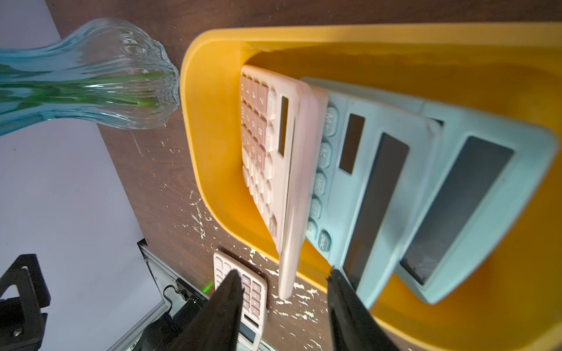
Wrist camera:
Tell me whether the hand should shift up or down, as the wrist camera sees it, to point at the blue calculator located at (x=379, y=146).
It has to go up to point at the blue calculator located at (x=379, y=146).

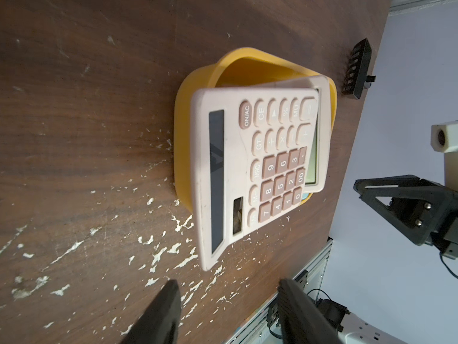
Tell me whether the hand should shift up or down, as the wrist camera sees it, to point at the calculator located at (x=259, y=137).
It has to go up to point at the calculator located at (x=259, y=137).

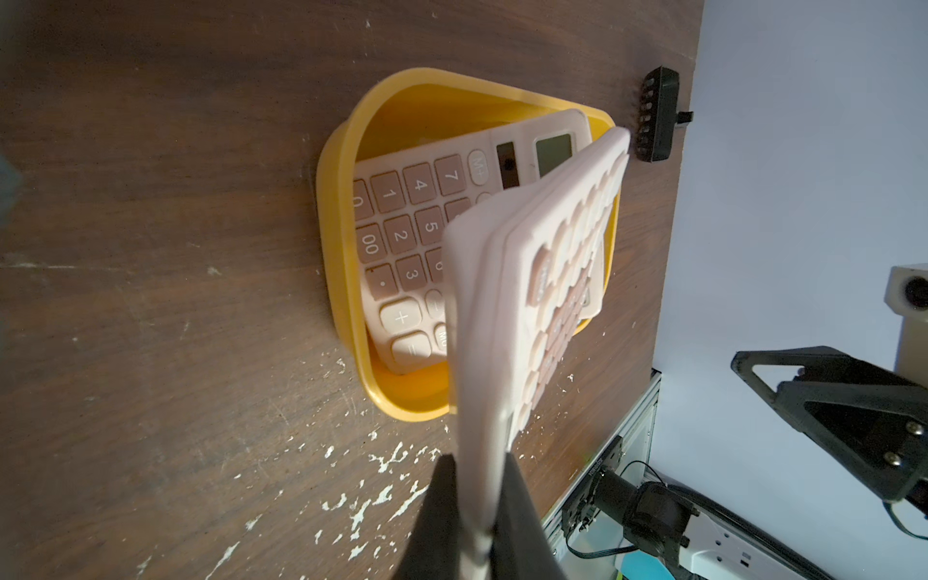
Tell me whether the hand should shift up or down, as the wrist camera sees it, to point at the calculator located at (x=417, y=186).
It has to go up to point at the calculator located at (x=417, y=186).

